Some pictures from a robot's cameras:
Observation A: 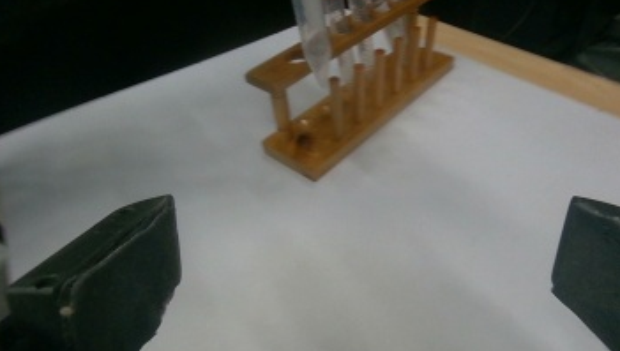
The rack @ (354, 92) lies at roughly 341mm from the camera.
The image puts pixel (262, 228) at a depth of 302mm.
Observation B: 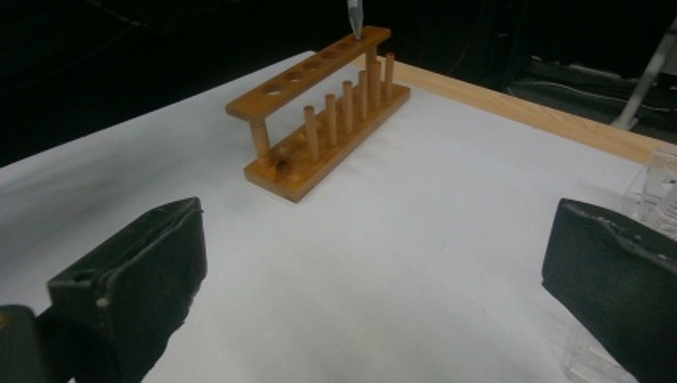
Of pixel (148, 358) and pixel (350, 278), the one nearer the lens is pixel (148, 358).
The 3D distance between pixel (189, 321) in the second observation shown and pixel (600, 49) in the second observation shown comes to 2241mm.
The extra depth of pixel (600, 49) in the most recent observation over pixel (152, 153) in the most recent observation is 1352mm.
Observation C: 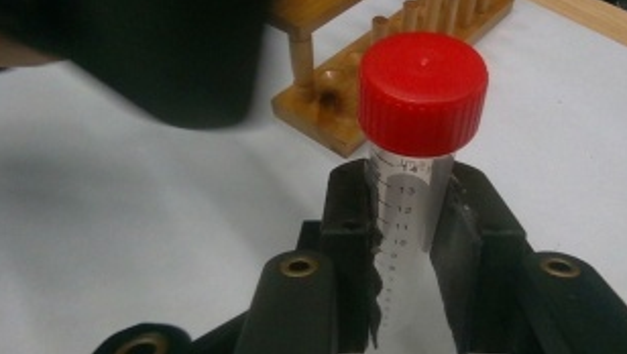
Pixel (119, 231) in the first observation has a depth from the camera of 73mm.
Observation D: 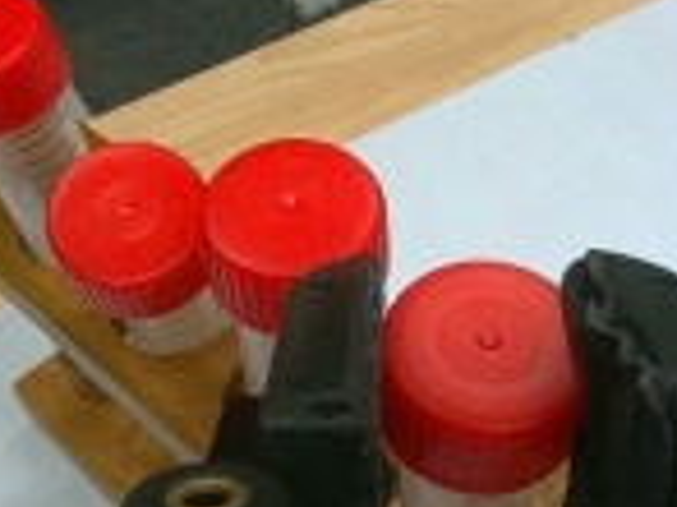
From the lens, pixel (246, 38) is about 1529mm away.
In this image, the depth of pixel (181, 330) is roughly 146mm.
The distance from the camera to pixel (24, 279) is 178mm.
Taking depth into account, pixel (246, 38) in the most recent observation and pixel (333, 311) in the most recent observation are 1486mm apart.
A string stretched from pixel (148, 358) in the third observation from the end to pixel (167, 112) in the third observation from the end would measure 477mm.
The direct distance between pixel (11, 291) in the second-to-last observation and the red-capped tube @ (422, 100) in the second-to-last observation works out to 258mm.
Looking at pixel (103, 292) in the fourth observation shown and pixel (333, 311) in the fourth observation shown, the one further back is pixel (103, 292) in the fourth observation shown.
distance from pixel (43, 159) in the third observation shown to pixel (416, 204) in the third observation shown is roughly 298mm
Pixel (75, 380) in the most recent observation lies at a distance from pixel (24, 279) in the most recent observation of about 75mm.
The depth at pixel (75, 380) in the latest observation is 247mm.
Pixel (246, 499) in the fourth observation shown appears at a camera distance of 70mm.
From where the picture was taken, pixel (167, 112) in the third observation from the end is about 475mm away.
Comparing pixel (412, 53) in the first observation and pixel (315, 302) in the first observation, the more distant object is pixel (412, 53) in the first observation.
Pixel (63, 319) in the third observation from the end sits 55mm from the camera.
